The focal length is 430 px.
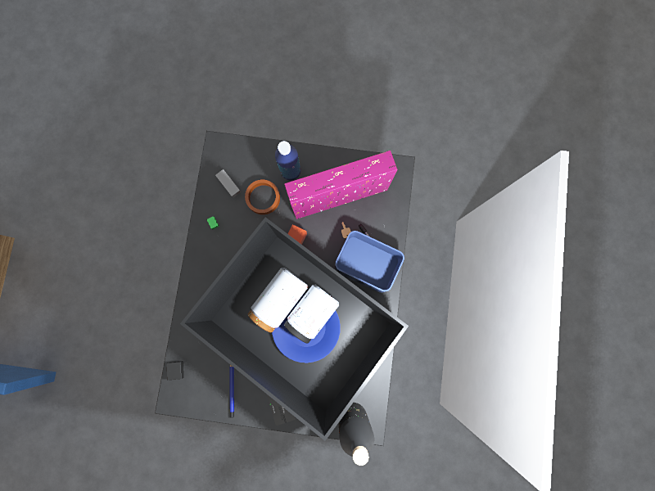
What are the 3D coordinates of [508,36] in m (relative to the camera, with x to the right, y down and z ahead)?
(0.885, -1.021, 2.097)

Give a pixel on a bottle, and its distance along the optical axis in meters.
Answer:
[287, 160], 1.075 meters

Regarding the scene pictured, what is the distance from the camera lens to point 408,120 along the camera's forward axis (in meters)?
2.04

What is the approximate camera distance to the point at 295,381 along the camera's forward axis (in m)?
1.13

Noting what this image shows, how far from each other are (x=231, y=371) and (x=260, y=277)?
0.26 meters

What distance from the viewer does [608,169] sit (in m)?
2.00

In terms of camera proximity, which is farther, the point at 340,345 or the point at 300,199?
the point at 340,345

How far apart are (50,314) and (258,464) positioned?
1.13 meters

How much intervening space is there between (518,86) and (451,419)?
157.3 cm

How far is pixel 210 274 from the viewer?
117.6 cm

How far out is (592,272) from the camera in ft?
6.33

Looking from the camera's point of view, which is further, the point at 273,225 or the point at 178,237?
the point at 178,237

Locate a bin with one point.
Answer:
(369, 262)

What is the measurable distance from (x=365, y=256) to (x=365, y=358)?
0.890 feet

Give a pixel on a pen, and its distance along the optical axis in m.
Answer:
[232,391], 1.121 m

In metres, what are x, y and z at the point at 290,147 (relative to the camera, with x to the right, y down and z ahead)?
(-0.090, -0.237, 1.041)

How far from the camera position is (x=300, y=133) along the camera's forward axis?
203.1cm

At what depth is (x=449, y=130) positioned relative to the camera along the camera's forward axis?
2.03 meters

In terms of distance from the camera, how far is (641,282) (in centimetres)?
192.2

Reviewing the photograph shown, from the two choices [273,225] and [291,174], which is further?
[291,174]
